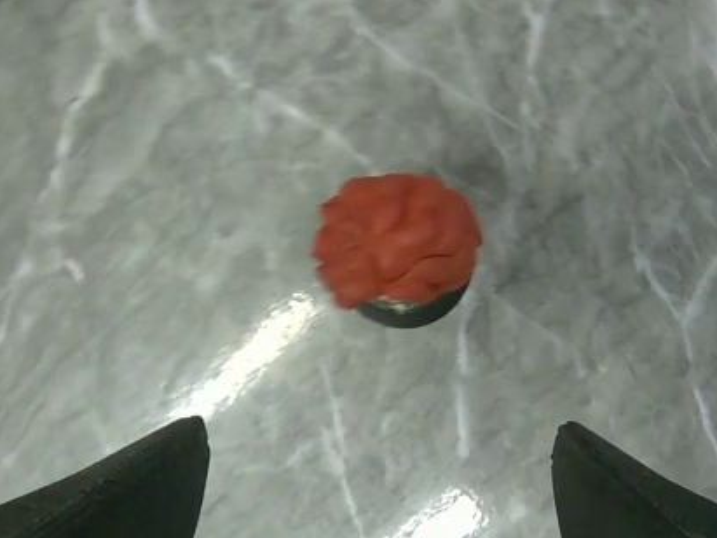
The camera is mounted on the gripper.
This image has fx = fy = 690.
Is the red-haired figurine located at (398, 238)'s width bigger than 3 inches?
no
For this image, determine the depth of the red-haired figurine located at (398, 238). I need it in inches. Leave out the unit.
6.8
